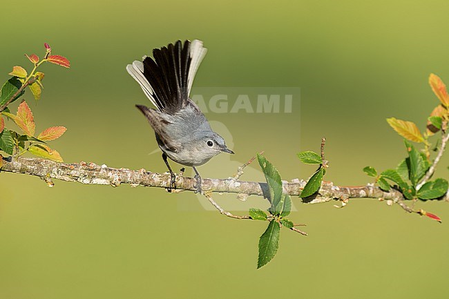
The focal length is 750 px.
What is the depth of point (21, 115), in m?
0.386
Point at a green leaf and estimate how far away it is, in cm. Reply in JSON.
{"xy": [271, 182], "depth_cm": 37.2}
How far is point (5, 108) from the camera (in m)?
0.377
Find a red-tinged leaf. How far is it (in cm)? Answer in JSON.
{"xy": [406, 129], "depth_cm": 37.0}
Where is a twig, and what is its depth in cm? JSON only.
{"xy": [222, 209], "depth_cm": 37.4}
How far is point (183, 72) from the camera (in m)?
0.474
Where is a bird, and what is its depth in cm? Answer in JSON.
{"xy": [177, 105], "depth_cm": 48.9}
